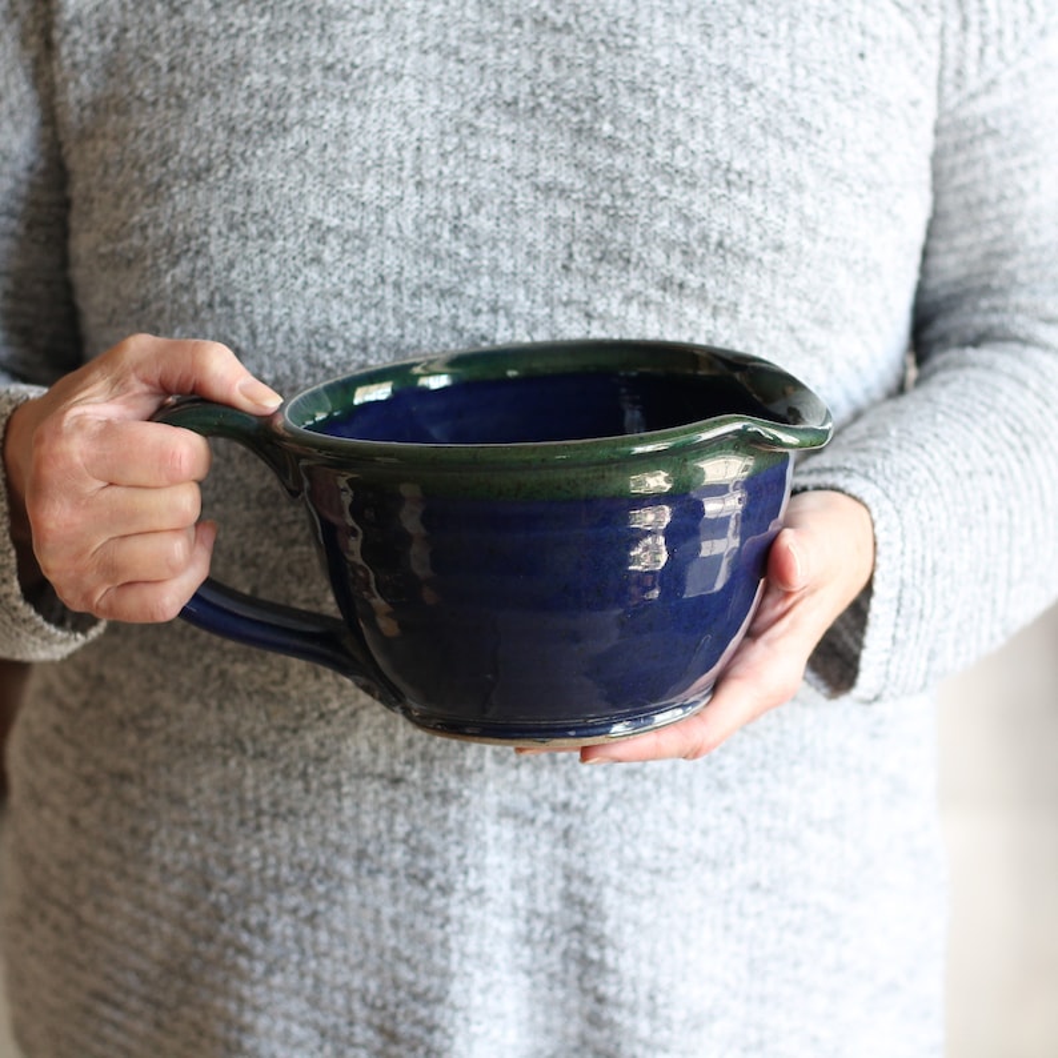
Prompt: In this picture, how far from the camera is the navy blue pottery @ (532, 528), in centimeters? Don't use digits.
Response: fifty-eight centimetres

